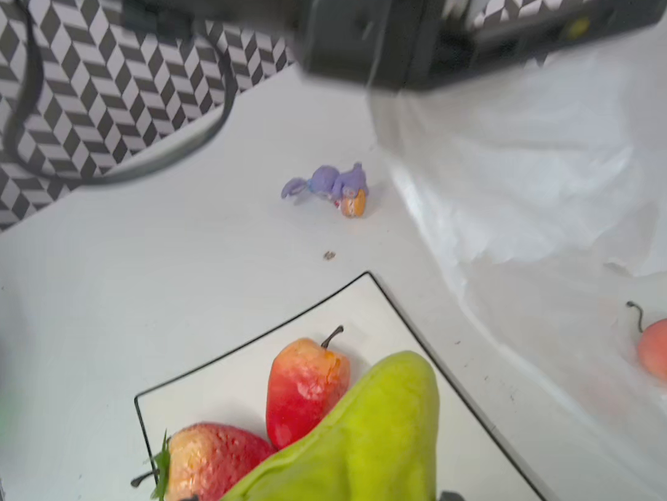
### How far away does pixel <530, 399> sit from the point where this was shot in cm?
30.1 centimetres

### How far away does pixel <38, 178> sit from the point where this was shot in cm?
50.7 centimetres

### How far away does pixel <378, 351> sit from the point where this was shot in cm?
32.9 centimetres

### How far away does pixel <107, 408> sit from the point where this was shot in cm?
30.9 centimetres

